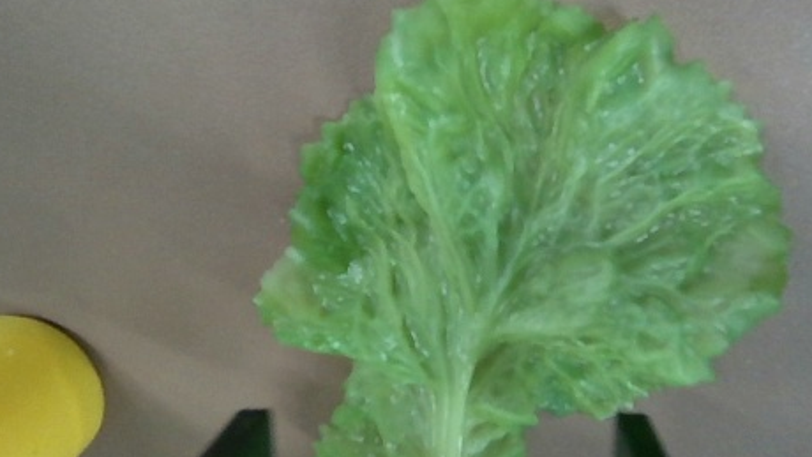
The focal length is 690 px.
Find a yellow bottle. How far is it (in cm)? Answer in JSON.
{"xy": [13, 389], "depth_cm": 16.6}
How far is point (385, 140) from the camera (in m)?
0.166
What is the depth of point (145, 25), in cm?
16.5
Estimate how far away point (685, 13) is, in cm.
15.9
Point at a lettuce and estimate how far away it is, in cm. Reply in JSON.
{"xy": [537, 228], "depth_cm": 15.6}
